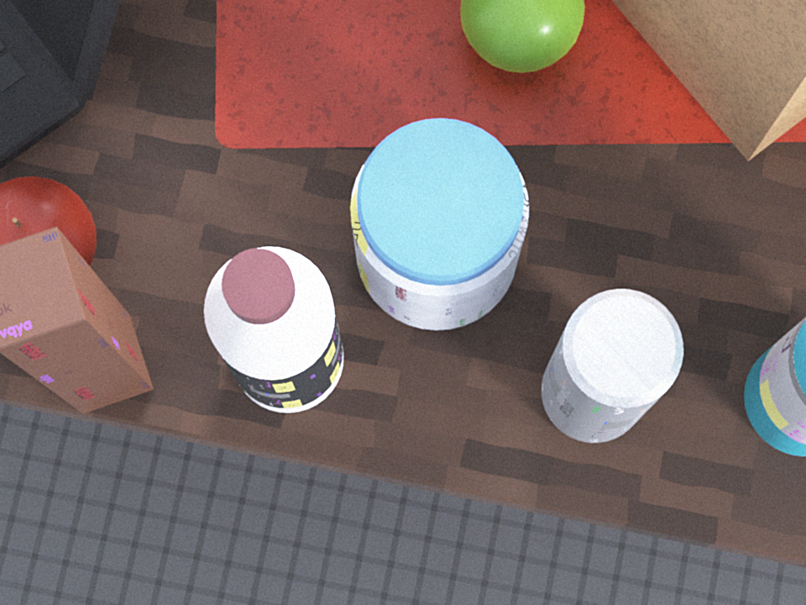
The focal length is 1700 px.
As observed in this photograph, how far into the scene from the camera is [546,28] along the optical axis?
859 millimetres

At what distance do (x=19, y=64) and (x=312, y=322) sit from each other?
26.4cm

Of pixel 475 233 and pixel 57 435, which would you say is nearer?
pixel 475 233

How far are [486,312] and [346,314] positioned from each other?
0.240 ft

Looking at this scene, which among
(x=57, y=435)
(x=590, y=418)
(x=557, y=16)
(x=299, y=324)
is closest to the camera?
(x=299, y=324)

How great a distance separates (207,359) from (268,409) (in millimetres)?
41

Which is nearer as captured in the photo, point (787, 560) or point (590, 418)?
point (590, 418)

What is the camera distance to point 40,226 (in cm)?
83.5

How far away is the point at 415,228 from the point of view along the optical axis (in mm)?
779

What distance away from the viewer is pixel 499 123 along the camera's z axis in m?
0.904

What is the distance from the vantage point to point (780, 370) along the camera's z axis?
78.8 cm

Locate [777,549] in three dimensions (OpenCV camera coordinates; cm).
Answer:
(18.9, 12.4, 85.9)

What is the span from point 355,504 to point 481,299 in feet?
2.214

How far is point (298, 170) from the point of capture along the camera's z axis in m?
0.900

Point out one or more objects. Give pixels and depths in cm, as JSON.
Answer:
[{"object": "can", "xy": [611, 365], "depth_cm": 74.2}, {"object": "jar", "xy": [438, 223], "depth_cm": 77.9}]

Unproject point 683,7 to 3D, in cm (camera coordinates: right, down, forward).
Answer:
(13.8, -14.5, 83.8)

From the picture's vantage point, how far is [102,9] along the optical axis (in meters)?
0.824

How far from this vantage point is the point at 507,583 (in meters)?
1.460
